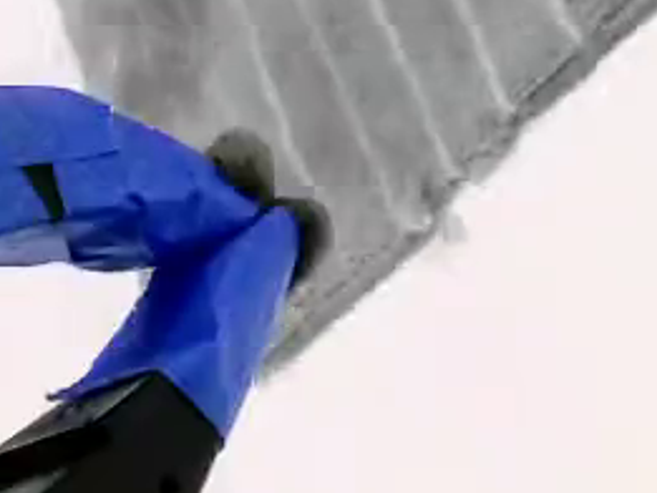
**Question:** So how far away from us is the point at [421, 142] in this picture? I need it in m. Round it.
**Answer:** In this image, the depth of the point at [421, 142] is roughly 0.30 meters.

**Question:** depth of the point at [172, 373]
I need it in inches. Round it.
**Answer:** The distance between the lens and the point at [172, 373] is 4 inches.

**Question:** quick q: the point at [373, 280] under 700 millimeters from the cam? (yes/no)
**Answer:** yes

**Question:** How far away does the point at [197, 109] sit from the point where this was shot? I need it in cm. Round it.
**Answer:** The point at [197, 109] appears at a camera distance of 39 centimeters.

